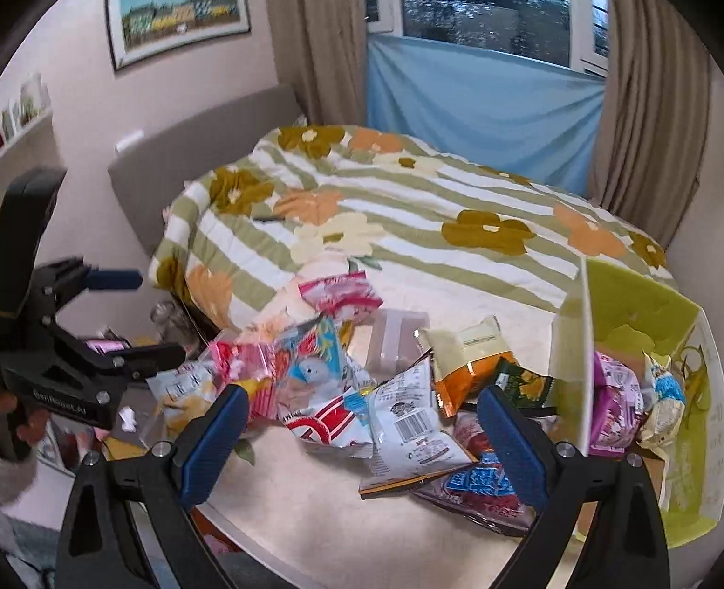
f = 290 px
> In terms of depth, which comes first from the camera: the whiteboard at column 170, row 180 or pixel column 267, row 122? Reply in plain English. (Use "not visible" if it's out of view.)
not visible
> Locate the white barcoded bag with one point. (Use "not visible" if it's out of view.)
column 411, row 424
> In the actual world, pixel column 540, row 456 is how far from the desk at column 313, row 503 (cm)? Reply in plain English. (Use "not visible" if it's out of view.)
That's roughly 24.8 cm.
